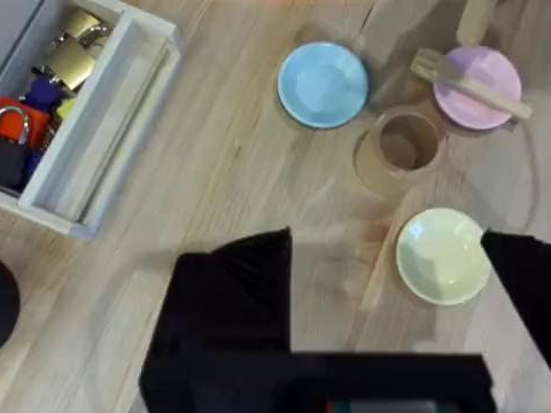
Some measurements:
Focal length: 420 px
[request] Where in the image can you see a small pale yellow plate? Answer in JSON.
[reply] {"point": [443, 255]}
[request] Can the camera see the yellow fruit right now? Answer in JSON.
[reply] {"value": false}
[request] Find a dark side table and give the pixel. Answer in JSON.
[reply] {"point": null}
